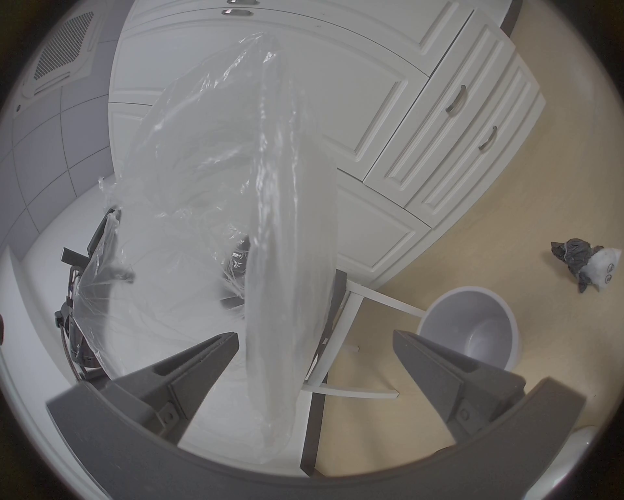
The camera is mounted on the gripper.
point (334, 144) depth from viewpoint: 19 in
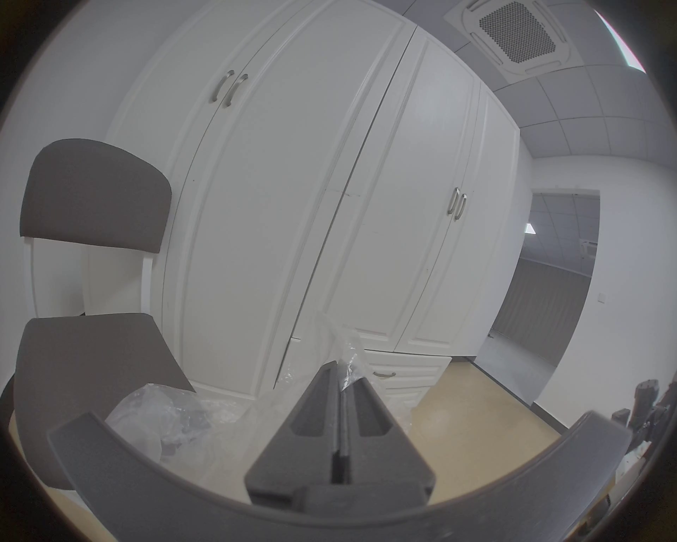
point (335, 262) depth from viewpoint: 20 in
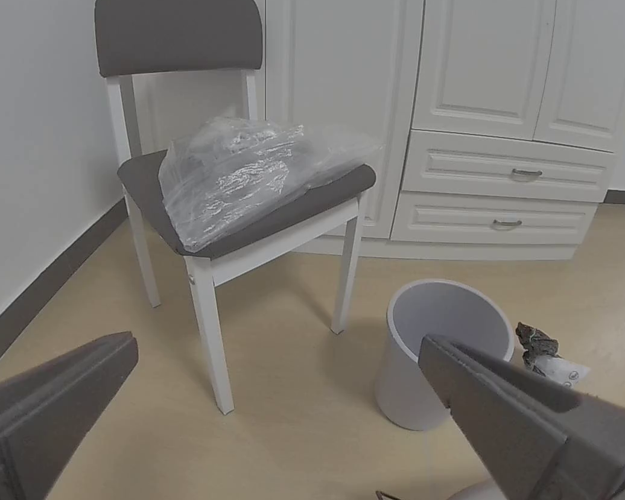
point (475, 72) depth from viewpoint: 27 in
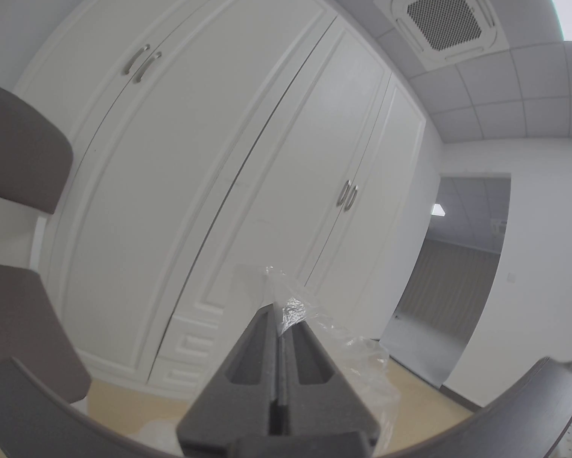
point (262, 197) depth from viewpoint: 23 in
